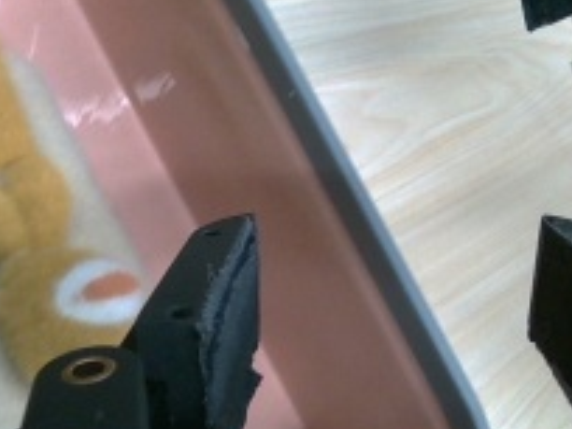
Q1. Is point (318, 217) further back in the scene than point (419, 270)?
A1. no

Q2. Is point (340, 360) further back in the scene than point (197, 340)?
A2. yes

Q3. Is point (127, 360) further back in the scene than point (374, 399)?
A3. no

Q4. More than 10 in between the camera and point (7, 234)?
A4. no

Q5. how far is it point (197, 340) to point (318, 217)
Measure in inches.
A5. 4.3 in

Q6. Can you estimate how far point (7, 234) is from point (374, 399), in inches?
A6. 4.6 in

